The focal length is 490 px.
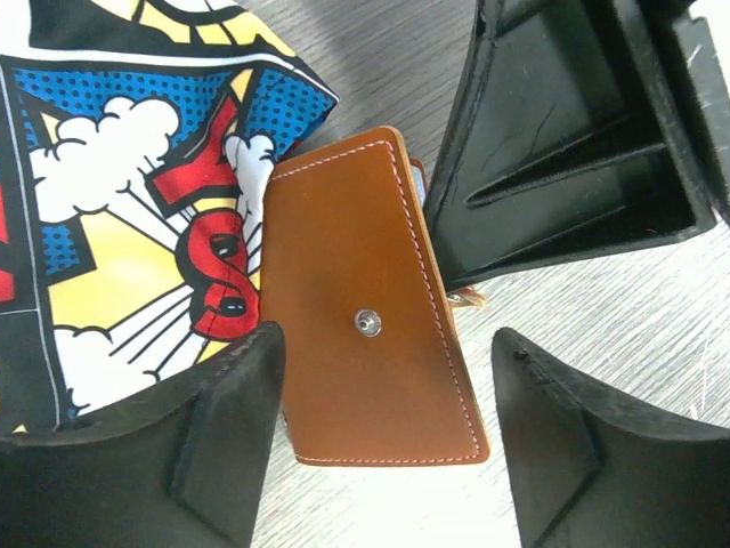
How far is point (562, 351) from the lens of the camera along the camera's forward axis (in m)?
0.22

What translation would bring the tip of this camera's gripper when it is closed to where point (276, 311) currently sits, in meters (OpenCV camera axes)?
(-0.036, -0.006, 0.019)

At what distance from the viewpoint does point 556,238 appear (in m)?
0.13

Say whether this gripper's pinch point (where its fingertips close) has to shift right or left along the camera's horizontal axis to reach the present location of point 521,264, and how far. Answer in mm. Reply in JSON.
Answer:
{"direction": "right", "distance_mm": 36}

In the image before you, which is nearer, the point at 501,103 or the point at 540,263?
the point at 501,103

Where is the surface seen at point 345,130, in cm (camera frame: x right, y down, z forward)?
(-0.8, -5.7, 19.7)

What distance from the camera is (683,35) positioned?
0.243 feet

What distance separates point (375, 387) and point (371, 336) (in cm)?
1.8

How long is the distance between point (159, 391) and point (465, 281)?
8.5cm

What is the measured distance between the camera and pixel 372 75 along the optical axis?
0.20 meters

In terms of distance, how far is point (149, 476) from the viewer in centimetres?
6.9

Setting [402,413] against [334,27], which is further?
[334,27]

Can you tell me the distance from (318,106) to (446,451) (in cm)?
12.2

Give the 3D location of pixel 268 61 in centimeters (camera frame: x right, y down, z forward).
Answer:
(-3.3, -7.3, 17.2)

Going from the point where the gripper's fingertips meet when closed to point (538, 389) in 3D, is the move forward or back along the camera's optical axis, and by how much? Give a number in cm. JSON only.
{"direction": "back", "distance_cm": 5.1}

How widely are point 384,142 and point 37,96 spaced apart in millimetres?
118

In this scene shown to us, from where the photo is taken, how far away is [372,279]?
144 mm

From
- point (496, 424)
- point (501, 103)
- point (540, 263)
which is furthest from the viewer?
point (496, 424)

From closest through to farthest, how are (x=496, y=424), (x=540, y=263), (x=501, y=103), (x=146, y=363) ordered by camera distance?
(x=501, y=103) → (x=540, y=263) → (x=146, y=363) → (x=496, y=424)

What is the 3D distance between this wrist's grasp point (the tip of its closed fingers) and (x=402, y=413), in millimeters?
26

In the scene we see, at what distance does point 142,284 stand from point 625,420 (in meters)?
0.16

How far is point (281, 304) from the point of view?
16.6 centimetres

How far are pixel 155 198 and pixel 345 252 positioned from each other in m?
0.08

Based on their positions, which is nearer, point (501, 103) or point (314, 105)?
point (501, 103)

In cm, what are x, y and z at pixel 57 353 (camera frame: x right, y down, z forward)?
(-10.1, 2.6, 16.7)

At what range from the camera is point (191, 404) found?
0.286 ft

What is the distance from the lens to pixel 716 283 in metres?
0.24
